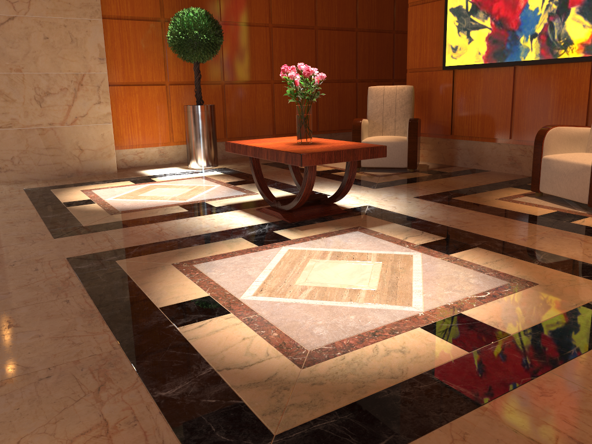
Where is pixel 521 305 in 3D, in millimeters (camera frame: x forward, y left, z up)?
(2206, -970, -448)

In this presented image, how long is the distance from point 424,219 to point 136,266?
2.02 metres

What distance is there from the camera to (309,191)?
359 cm

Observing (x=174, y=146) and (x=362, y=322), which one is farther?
(x=174, y=146)

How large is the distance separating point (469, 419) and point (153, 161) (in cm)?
606

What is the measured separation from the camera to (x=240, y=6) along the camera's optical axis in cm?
714

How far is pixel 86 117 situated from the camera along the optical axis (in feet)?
19.8

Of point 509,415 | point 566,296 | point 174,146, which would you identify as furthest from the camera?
point 174,146

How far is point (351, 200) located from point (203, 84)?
359 centimetres

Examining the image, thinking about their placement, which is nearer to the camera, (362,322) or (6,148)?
(362,322)

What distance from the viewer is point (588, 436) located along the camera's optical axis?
1374 millimetres

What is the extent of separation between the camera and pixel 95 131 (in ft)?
20.0

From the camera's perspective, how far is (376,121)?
20.2ft

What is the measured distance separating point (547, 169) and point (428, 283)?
90.2 inches

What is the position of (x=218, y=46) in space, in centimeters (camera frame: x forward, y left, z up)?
(621, 94, 188)

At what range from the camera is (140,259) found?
295 centimetres

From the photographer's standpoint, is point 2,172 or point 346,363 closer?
point 346,363

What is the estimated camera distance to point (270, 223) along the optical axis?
3689 millimetres

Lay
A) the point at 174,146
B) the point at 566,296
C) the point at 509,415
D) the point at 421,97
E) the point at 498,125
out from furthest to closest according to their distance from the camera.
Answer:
the point at 174,146 > the point at 421,97 > the point at 498,125 > the point at 566,296 > the point at 509,415

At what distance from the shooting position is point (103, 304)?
2.32 meters

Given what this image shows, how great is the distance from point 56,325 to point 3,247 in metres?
1.44

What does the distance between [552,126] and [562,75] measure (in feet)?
3.27

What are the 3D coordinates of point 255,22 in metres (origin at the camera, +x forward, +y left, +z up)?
(7.30, 0.58, 2.56)
